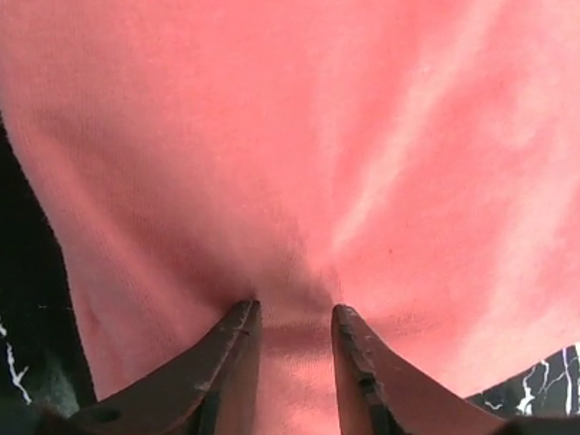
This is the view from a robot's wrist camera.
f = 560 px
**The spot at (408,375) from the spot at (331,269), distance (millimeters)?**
about 68 millimeters

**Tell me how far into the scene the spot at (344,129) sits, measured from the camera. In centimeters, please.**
about 15.7 centimeters

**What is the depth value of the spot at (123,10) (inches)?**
about 4.9 inches

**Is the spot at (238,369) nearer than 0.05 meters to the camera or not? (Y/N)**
N

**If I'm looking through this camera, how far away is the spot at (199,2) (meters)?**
about 0.133 meters

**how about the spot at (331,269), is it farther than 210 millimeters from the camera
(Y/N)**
N

